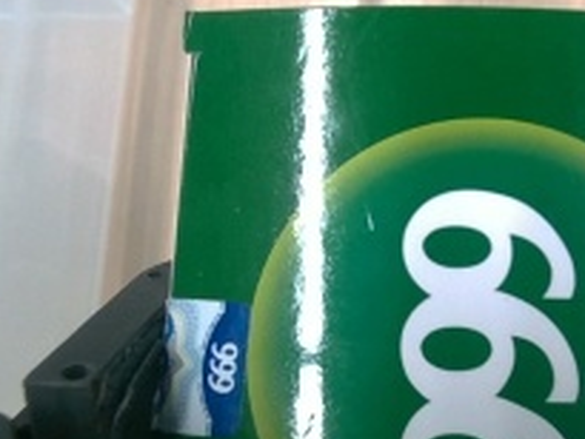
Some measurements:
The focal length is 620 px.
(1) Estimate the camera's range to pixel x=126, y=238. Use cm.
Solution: around 24.4 centimetres
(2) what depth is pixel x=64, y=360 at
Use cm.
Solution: around 7.2 centimetres
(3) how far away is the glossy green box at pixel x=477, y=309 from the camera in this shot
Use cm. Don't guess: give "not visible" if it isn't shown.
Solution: around 7.0 centimetres
